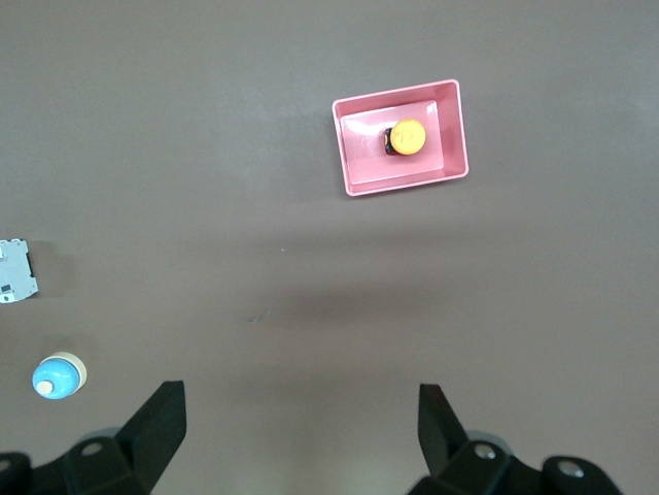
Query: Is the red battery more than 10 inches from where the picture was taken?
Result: red battery not visible
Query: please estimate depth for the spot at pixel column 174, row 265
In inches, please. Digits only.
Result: 21.6
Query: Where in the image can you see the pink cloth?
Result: not visible
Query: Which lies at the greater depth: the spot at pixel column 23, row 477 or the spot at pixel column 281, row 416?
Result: spot at pixel column 281, row 416
